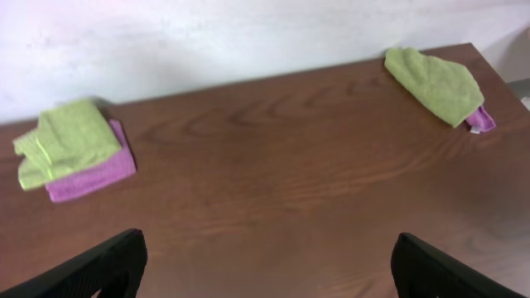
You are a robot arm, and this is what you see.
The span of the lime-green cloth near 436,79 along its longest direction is 26.3 centimetres.
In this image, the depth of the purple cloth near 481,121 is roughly 72.4 centimetres.
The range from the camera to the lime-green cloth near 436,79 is 75.0 centimetres.
